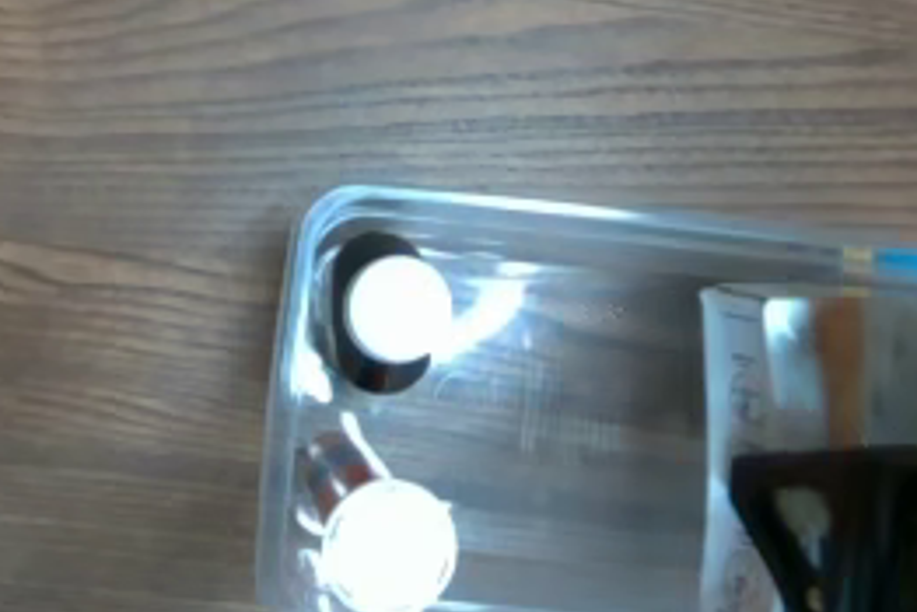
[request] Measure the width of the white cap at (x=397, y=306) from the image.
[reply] 0.029 m
